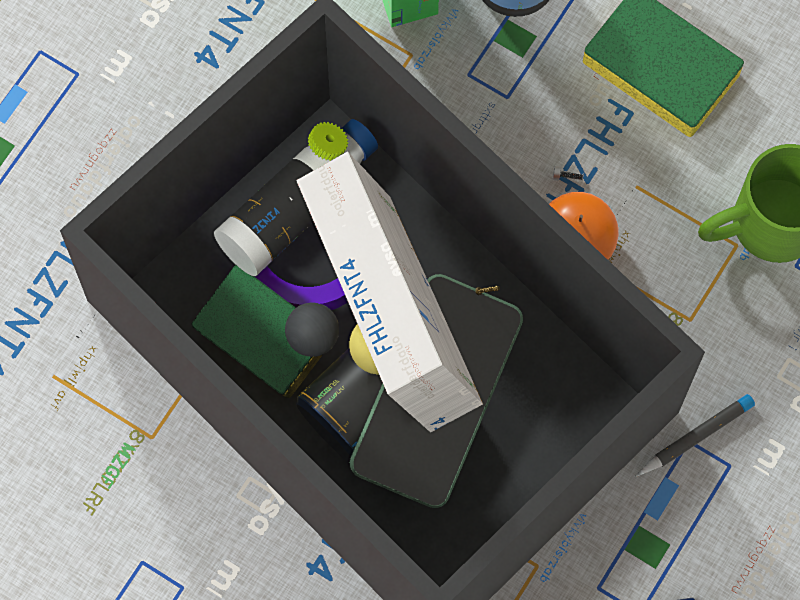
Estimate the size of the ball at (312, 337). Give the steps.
Actual size: about 3.9 cm
Opposite edges: (312, 303), (312, 356)
Size in pixels = 356 - 303 = 53 px
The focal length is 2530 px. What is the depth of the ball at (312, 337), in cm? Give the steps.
Distance from the camera = focal length * actual size / size in pixels = 2530 * 3.9 / 53 = 186.2 cm
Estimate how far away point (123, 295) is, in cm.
177.3
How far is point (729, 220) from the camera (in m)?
1.90
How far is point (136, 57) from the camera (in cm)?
200.5
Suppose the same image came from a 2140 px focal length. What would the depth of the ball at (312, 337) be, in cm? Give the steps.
Distance from the camera = focal length * actual size / size in pixels = 2140 * 3.9 / 53 = 157.5 cm
